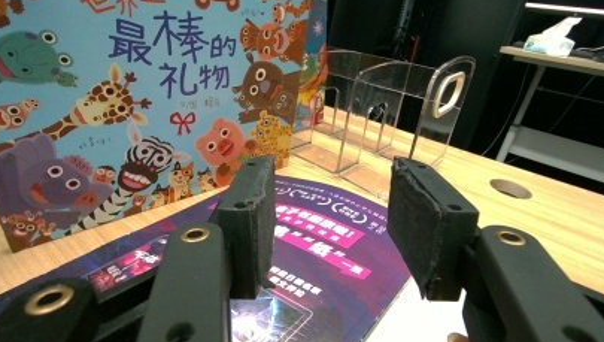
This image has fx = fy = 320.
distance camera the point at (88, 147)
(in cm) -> About 23.1 centimetres.
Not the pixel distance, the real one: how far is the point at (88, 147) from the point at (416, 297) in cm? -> About 24.2 centimetres.
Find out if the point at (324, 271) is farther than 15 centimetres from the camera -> Yes.
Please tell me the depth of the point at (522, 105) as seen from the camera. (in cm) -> About 152.0 centimetres.
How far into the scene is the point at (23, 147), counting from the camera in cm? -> About 20.5 centimetres.
